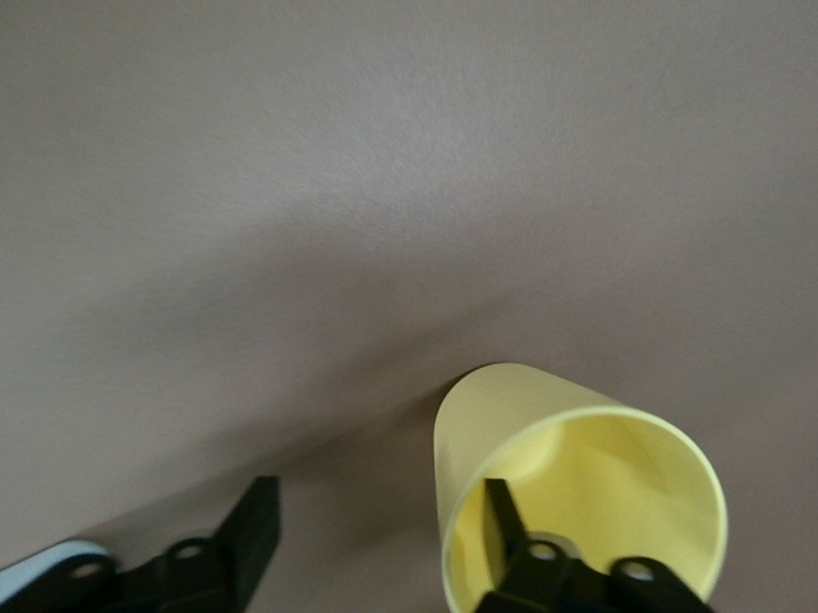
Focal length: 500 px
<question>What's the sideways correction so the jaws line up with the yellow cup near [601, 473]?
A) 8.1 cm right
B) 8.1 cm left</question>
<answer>A) 8.1 cm right</answer>
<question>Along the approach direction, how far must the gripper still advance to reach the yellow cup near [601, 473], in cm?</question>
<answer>2.1 cm</answer>
